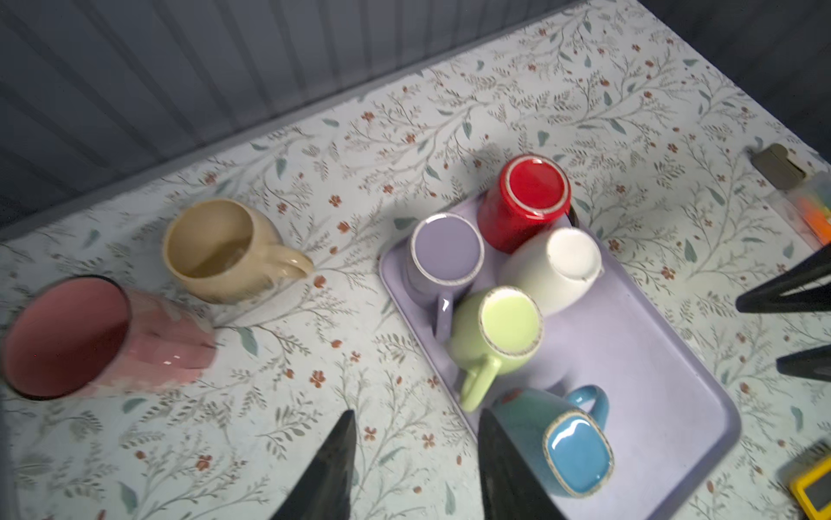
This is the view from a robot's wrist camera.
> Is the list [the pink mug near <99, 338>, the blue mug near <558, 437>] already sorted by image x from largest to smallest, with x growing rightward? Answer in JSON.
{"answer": "no"}
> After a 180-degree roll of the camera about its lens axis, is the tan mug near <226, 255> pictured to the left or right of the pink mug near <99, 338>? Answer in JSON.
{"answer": "left"}
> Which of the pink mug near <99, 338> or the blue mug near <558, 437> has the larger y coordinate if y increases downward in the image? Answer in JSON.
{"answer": "the blue mug"}
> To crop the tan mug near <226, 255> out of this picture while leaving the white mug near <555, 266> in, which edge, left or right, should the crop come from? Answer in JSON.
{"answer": "left"}
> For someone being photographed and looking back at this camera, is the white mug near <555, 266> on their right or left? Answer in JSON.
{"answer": "left"}
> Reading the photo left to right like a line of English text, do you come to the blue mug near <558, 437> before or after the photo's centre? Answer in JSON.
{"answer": "after"}
